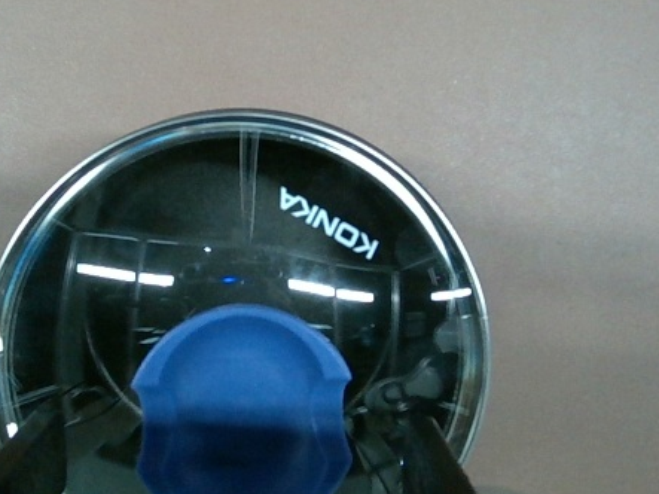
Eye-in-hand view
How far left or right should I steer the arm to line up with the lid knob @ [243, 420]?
Right 0.3 cm
